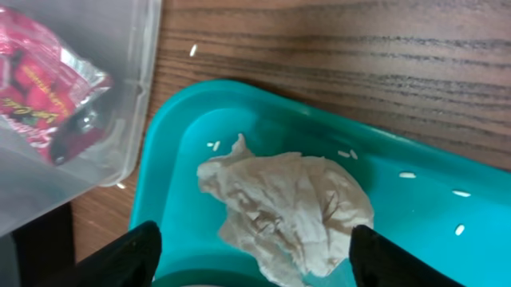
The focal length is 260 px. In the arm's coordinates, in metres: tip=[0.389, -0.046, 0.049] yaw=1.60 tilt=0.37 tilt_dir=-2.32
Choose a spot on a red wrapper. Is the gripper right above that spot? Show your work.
Red wrapper: at (52, 83)
Where the gripper would land: (257, 229)
Offset right in the picture ≈ -0.145 m
Offset up in the picture ≈ 0.056 m
Picture right, in the arm's axes = (cos(yaw), sin(yaw)) = (cos(1.60), sin(1.60)) = (-0.029, 1.000)
Picture up, in the arm's axes = (-sin(yaw), cos(yaw)) = (-1.000, -0.029)
Move = offset right × picture right + offset up × picture up = -0.145 × (-0.029, 1.000) + 0.056 × (-1.000, -0.029) = (-0.052, -0.147) m
Target = tip + move = (0.389, -0.046) + (-0.052, -0.147) = (0.337, -0.193) m
Length of the move = √((-0.052)² + (-0.147)²) = 0.156 m
Lined up (within 0.02 m)? 0.156 ≥ 0.02, so no
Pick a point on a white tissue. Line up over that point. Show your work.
White tissue: at (295, 199)
Where the gripper would land: (257, 229)
Offset right in the picture ≈ 0.013 m
Offset up in the picture ≈ 0.013 m
Picture right, in the arm's axes = (cos(yaw), sin(yaw)) = (cos(1.60), sin(1.60)) = (-0.029, 1.000)
Picture up, in the arm's axes = (-sin(yaw), cos(yaw)) = (-1.000, -0.029)
Move = offset right × picture right + offset up × picture up = 0.013 × (-0.029, 1.000) + 0.013 × (-1.000, -0.029) = (-0.013, 0.013) m
Target = tip + move = (0.389, -0.046) + (-0.013, 0.013) = (0.376, -0.033) m
Length of the move = √((-0.013)² + 0.013²) = 0.018 m
Already lined up (within 0.02 m)? 0.018 < 0.02, so yes
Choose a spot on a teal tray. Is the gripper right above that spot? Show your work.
Teal tray: at (220, 108)
Where the gripper would land: (257, 229)
Offset right in the picture ≈ -0.035 m
Offset up in the picture ≈ 0.042 m
Picture right, in the arm's axes = (cos(yaw), sin(yaw)) = (cos(1.60), sin(1.60)) = (-0.029, 1.000)
Picture up, in the arm's axes = (-sin(yaw), cos(yaw)) = (-1.000, -0.029)
Move = offset right × picture right + offset up × picture up = -0.035 × (-0.029, 1.000) + 0.042 × (-1.000, -0.029) = (-0.041, -0.036) m
Target = tip + move = (0.389, -0.046) + (-0.041, -0.036) = (0.348, -0.082) m
Length of the move = √((-0.041)² + (-0.036)²) = 0.055 m
Lined up (within 0.02 m)? 0.055 ≥ 0.02, so no
